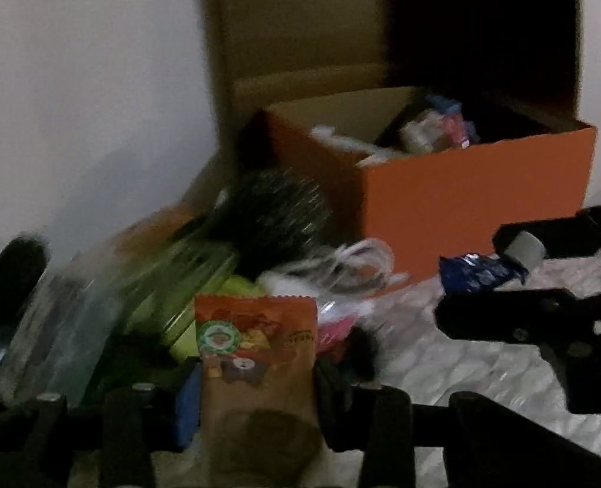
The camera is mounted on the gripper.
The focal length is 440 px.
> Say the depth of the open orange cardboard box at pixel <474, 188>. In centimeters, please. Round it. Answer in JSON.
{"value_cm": 32}
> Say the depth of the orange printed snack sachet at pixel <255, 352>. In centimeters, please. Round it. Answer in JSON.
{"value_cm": 14}
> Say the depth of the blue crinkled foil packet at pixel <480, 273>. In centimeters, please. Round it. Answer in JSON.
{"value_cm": 17}
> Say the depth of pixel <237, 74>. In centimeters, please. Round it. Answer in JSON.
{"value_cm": 40}
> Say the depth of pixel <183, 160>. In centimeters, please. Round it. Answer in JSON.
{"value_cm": 43}
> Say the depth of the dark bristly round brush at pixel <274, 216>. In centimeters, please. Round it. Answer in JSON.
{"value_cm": 29}
